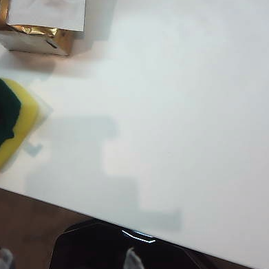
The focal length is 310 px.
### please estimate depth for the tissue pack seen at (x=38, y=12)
347 millimetres

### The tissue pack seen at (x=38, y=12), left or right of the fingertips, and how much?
66 millimetres to the left

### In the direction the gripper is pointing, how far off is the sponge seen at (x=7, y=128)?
259 millimetres

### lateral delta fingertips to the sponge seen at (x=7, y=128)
107 millimetres to the left

